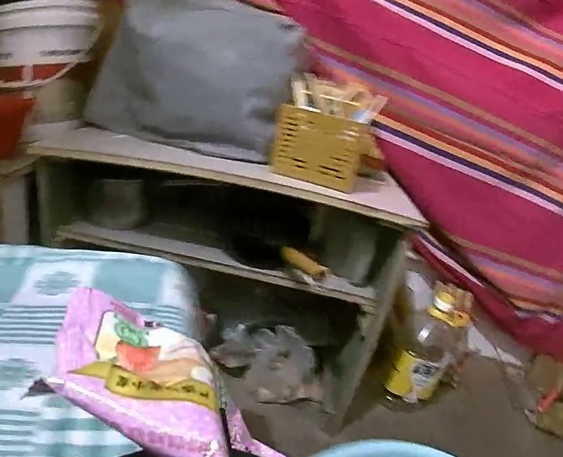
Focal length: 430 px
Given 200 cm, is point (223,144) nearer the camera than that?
yep
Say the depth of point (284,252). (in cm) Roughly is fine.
78 cm
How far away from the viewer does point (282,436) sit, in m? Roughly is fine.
0.91 m
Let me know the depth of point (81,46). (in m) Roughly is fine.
0.91 m
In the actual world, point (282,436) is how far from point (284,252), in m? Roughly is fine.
0.45 m
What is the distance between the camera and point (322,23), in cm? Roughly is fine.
98 cm
